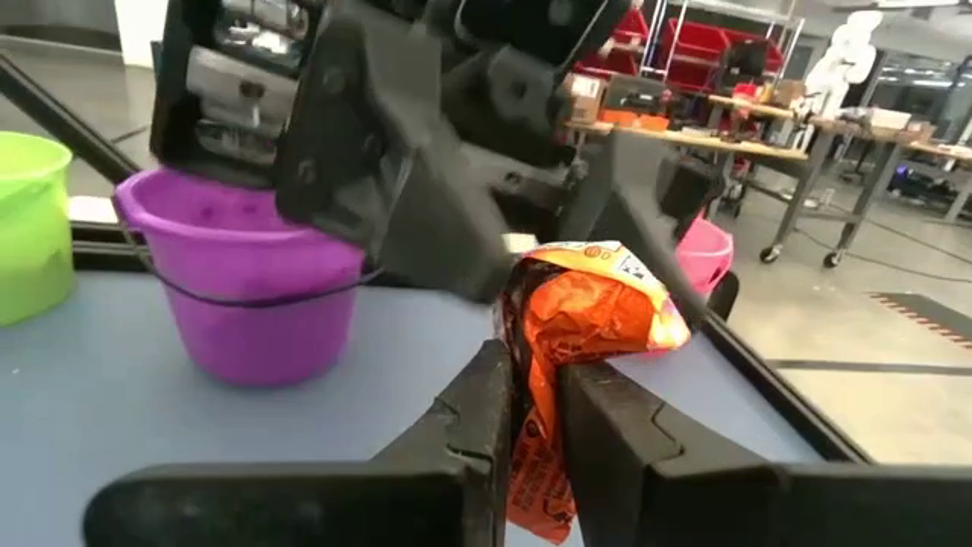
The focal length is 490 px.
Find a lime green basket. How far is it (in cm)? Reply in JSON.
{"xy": [25, 257], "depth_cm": 36.1}
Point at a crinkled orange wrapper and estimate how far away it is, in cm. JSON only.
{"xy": [585, 310], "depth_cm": 9.0}
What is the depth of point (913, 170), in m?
4.967
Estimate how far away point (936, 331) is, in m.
2.722
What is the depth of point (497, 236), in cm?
9.4
